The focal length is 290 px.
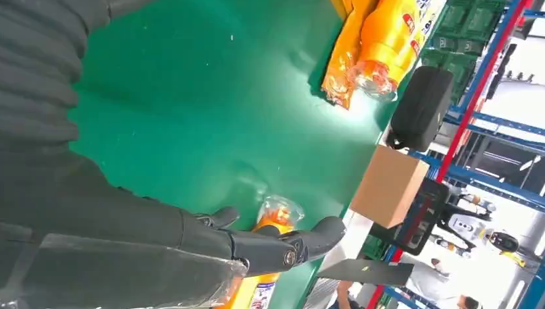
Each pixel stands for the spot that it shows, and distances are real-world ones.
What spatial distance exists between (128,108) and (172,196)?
0.333ft

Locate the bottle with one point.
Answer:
[273, 223]

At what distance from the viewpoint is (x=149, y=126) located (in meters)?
0.228

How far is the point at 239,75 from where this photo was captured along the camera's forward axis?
0.936ft

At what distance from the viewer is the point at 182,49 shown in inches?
8.82

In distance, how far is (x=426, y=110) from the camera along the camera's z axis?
758 mm

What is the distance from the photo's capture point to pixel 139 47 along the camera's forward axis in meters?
0.197

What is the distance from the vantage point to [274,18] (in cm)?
29.2

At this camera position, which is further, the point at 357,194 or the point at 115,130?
the point at 357,194

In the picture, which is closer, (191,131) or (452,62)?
(191,131)

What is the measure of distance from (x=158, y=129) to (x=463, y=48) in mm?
2842

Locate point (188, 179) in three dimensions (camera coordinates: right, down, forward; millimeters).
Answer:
(-84, 25, 285)

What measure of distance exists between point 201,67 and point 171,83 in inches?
1.26

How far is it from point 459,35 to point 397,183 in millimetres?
2275

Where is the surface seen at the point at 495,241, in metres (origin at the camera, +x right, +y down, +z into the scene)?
(2.053, 0.801, 2.582)

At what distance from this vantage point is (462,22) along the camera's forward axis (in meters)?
2.340

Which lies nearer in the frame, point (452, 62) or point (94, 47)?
point (94, 47)

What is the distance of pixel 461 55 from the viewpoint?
2.356m
